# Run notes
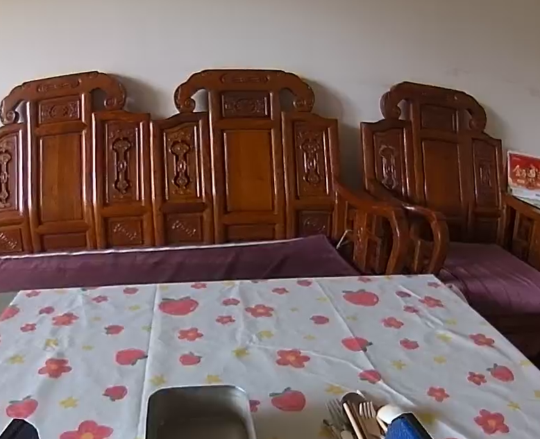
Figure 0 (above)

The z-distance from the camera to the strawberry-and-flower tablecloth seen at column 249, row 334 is 0.73 m.
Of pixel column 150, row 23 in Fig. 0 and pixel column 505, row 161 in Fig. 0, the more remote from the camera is pixel column 505, row 161 in Fig. 0.
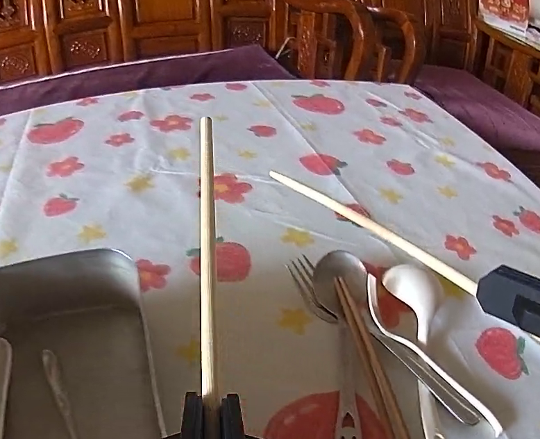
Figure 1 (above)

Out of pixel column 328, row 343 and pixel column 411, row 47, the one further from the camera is pixel column 411, row 47.
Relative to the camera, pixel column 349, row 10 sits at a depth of 0.80 m.
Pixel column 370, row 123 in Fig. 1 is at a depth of 0.60 m.
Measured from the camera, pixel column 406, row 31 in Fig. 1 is 0.84 m away.
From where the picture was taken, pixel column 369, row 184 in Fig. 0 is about 1.61 m away.
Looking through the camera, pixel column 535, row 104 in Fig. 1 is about 1.22 m away.
